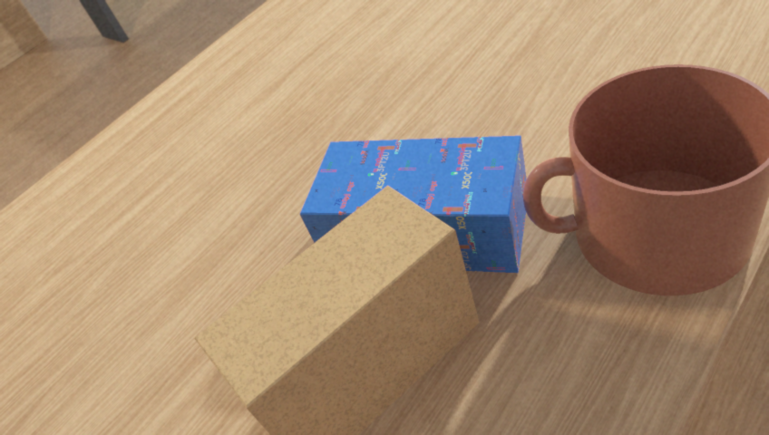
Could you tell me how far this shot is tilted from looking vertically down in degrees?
45°

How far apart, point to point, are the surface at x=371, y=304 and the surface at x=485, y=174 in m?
0.119 m

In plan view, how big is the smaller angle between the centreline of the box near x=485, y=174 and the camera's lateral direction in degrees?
14°

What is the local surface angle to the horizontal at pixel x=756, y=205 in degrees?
89°

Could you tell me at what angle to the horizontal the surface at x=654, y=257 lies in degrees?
89°

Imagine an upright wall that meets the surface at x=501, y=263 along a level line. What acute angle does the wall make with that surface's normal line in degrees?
90°

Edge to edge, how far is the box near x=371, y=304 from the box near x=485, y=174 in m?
0.006 m

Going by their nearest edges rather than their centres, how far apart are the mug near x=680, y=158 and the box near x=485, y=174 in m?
0.005 m

